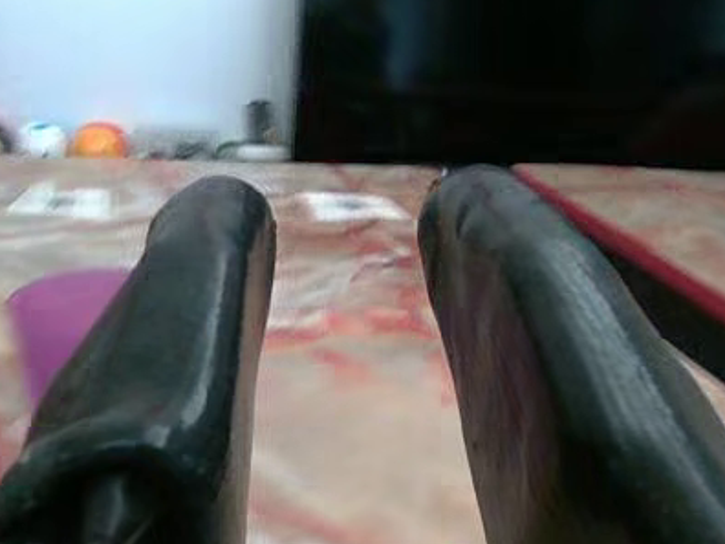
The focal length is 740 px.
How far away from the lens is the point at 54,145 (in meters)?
1.36

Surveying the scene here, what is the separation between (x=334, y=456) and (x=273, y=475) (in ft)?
0.11

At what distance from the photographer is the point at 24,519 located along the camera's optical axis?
6.3cm

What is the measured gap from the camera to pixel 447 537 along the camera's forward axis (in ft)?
1.05

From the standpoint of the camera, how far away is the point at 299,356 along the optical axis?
46.6 cm

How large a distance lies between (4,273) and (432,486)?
37.8 cm

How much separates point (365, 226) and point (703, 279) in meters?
0.31

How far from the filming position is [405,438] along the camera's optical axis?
39.0cm

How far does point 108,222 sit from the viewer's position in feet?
2.25

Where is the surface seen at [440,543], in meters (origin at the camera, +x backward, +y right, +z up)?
(-0.315, 0.033, -0.116)

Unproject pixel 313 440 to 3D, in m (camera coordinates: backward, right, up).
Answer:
(-0.379, -0.026, -0.088)

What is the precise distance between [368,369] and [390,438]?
0.07 metres

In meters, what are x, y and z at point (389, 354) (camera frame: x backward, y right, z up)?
(-0.478, 0.016, -0.054)

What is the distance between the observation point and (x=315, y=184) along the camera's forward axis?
0.89 meters

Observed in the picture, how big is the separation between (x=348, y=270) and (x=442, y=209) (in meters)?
0.52

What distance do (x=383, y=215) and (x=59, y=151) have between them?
85.1 centimetres

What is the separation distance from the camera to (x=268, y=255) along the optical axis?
0.300ft

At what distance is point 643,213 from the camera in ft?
2.80
